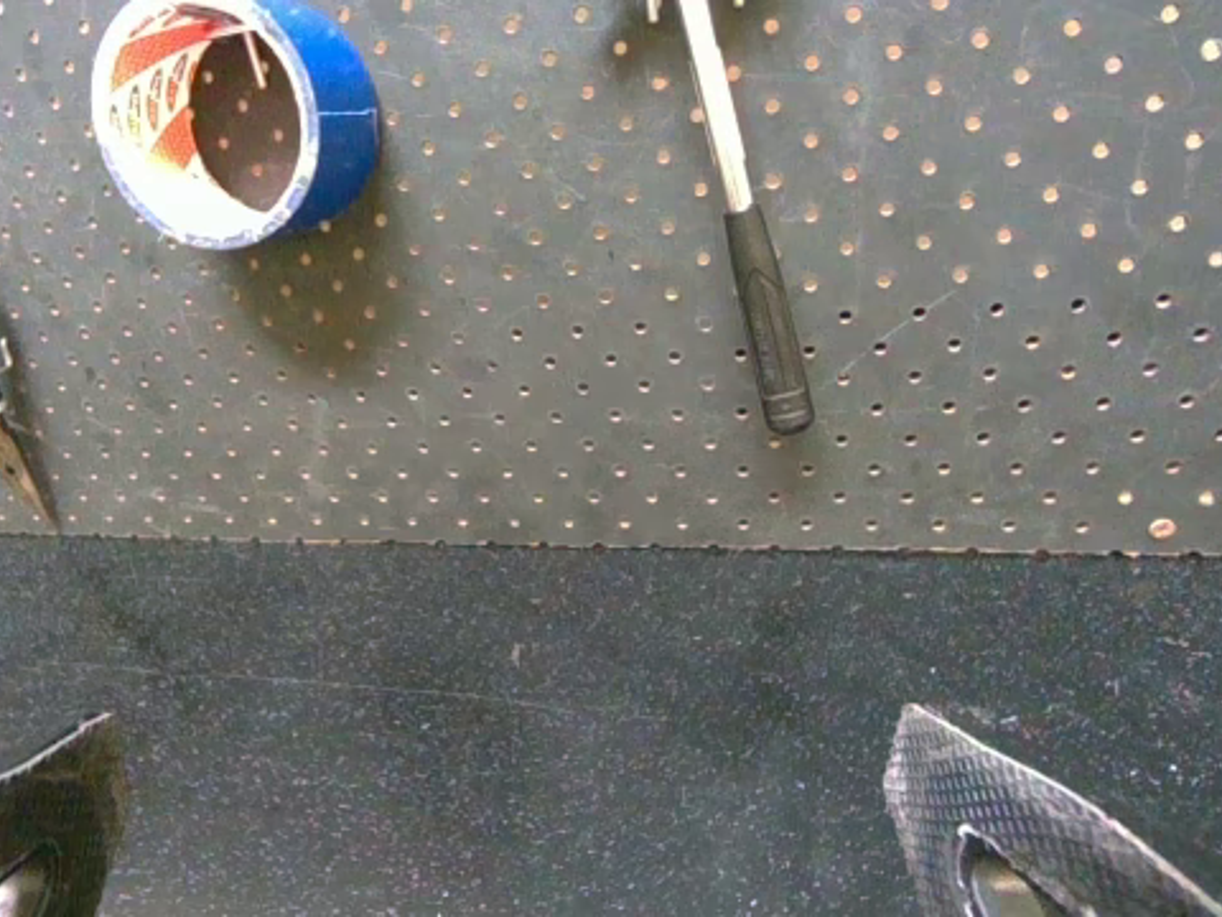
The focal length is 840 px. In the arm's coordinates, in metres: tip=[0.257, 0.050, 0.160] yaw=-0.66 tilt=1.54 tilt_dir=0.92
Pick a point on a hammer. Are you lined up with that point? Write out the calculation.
Hammer: at (747, 215)
Where the gripper would land, going straight down: below the picture
Gap right in the picture ~ 0.082 m
Gap up in the picture ~ 0.240 m
Picture right, in the arm's axes = (cos(yaw), sin(yaw)) = (cos(-0.66), sin(-0.66)) = (0.790, -0.613)
Picture up, in the arm's axes = (-sin(yaw), cos(yaw)) = (0.613, 0.790)
Move = gap right * picture right + gap up * picture up = 0.082 * (0.790, -0.613) + 0.240 * (0.613, 0.790) = (0.212, 0.139) m
Target = tip + move = (0.257, 0.050) + (0.212, 0.139) = (0.469, 0.189) m
Distance to move = sqrt(0.212**2 + 0.139**2) = 0.254 m
Lined up (within 0.02 m)? 0.254 >= 0.02, so no
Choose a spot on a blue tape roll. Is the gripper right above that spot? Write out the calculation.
Blue tape roll: at (235, 115)
Where the gripper would land, going straight down: below the picture
Gap right in the picture ~ -0.112 m
Gap up in the picture ~ 0.294 m
Picture right, in the arm's axes = (cos(yaw), sin(yaw)) = (cos(-0.66), sin(-0.66)) = (0.790, -0.613)
Picture up, in the arm's axes = (-sin(yaw), cos(yaw)) = (0.613, 0.790)
Move = gap right * picture right + gap up * picture up = -0.112 * (0.790, -0.613) + 0.294 * (0.613, 0.790) = (0.092, 0.301) m
Target = tip + move = (0.257, 0.050) + (0.092, 0.301) = (0.349, 0.351) m
Distance to move = sqrt(0.092**2 + 0.301**2) = 0.315 m
Lined up (within 0.02 m)? 0.315 >= 0.02, so no
